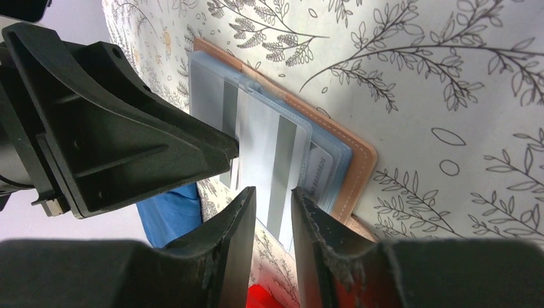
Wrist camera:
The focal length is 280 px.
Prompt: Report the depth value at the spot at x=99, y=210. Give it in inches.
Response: 5.9

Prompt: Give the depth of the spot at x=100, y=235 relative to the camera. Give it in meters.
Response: 0.644

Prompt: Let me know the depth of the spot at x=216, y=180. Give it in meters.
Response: 0.263

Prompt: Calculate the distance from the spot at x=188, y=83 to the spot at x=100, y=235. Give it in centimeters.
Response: 59.3

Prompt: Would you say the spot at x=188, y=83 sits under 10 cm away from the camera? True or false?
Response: False

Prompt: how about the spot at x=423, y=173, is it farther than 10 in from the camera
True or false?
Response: False

